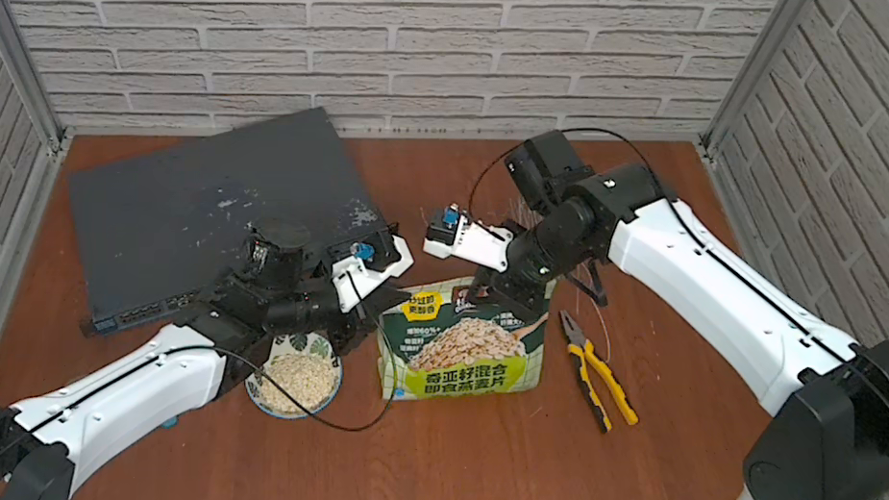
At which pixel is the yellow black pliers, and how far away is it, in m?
(583, 353), 0.954 m
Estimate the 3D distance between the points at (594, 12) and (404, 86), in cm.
32.3
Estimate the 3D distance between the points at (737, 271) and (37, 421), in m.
0.514
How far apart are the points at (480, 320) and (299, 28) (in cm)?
54.9
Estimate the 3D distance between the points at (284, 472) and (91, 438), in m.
0.438
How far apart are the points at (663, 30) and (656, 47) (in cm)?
3.3
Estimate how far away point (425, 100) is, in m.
1.222
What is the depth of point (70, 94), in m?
1.208
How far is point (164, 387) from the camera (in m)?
0.551
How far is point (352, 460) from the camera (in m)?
0.873
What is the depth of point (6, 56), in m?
1.101
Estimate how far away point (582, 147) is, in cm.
122.7
